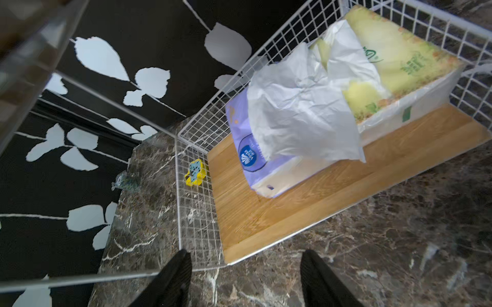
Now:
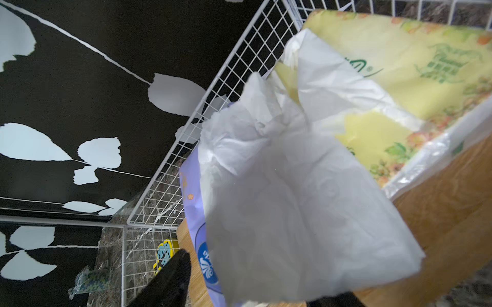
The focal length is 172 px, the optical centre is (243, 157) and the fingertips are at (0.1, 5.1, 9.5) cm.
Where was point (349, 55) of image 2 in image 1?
[367, 46]
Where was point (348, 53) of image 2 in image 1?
[367, 44]
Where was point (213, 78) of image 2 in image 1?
[267, 38]
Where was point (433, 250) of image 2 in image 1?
[376, 174]
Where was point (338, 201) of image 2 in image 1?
[333, 125]
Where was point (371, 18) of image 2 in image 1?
[388, 23]
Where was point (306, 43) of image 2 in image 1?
[342, 29]
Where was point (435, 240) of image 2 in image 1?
[379, 169]
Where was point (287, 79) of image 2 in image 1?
[323, 52]
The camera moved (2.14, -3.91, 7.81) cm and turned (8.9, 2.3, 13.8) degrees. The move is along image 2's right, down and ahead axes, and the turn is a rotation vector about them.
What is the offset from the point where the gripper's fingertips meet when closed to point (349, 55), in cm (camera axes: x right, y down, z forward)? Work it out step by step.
Match in image 1: (367, 46)
Lens distortion: small, but non-square pixels can throw off triangulation
Depth by eye ≈ 10.5 cm
Right of the camera ≈ 6.5 cm
Down from the camera ≈ -5.8 cm
From the fingertips = (right, down, depth) − fingertips = (6.5, -5.8, 10.5) − (0.1, 5.1, 9.5) = (6.4, -10.9, 1.0) cm
Between the fingers? no
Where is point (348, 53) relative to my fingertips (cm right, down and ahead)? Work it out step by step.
Match in image 1: (367, 44)
Lens distortion: small, but non-square pixels can throw off triangulation
Depth by eye ≈ 10.6 cm
Right of the camera ≈ 6.5 cm
Down from the camera ≈ -6.0 cm
From the fingertips = (right, down, depth) − fingertips = (6.5, -6.0, 10.6) − (0.1, 5.1, 9.5) = (6.4, -11.1, 1.1) cm
Between the fingers? no
